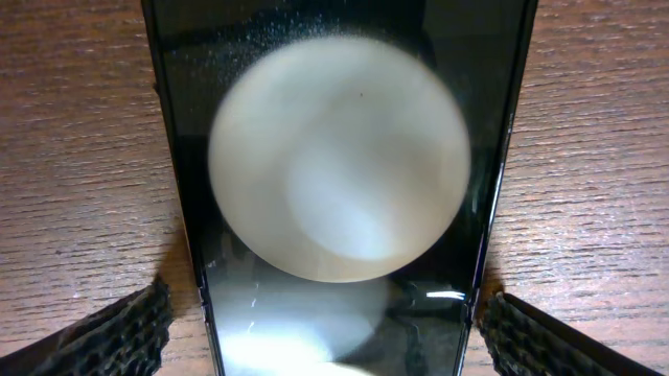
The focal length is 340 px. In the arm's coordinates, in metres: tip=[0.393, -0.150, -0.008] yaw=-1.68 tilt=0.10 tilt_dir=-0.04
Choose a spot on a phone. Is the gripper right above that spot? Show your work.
Phone: pixel (382, 327)
Spot straight below the gripper: (331, 306)
Gap right in the image ~ 0.014 m
Gap up in the image ~ -0.008 m
Image right, in the arm's axes = (cos(yaw), sin(yaw)) = (cos(-1.68), sin(-1.68)) = (-0.109, -0.994)
Image up, in the arm's axes = (-sin(yaw), cos(yaw)) = (0.994, -0.109)
Move = gap right * image right + gap up * image up = 0.014 * (-0.109, -0.994) + (-0.008) * (0.994, -0.109) = (-0.009, -0.013) m
Goal = tip + move = (0.393, -0.150) + (-0.009, -0.013) = (0.384, -0.163) m
Distance to move = sqrt((-0.009)**2 + (-0.013)**2) = 0.016 m
Lined up (within 0.02 m)? 0.016 < 0.02, so yes
